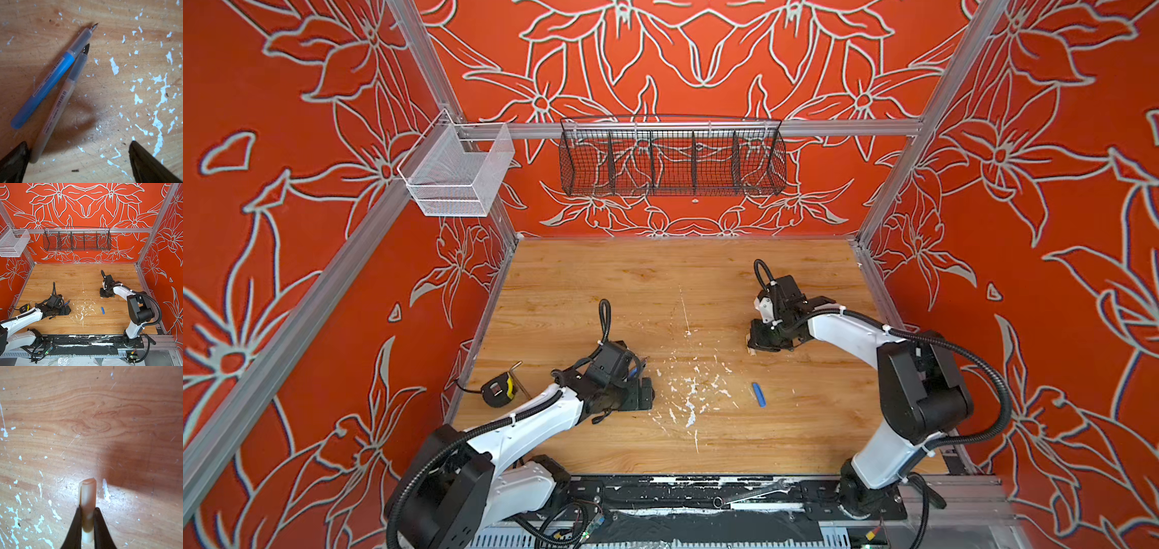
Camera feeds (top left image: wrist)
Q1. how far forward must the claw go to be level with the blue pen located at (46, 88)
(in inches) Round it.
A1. 1 in

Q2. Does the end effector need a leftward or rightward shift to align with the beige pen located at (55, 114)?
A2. left

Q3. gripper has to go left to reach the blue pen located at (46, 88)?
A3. yep

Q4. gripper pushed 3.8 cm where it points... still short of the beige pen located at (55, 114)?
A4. nope

